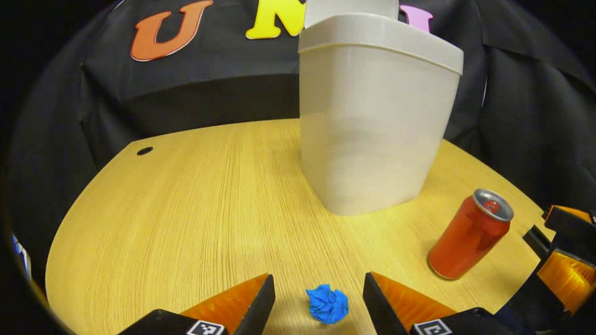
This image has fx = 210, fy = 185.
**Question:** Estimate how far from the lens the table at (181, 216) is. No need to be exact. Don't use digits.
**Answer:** twenty-six centimetres

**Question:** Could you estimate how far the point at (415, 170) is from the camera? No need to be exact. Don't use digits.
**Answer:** twenty-four centimetres

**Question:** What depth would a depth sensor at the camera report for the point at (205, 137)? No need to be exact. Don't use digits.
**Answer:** fifty-seven centimetres

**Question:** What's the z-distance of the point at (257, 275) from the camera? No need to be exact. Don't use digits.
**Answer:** eighteen centimetres

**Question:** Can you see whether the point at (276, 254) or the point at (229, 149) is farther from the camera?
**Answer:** the point at (229, 149)

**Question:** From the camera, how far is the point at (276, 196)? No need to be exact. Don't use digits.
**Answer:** thirty-one centimetres

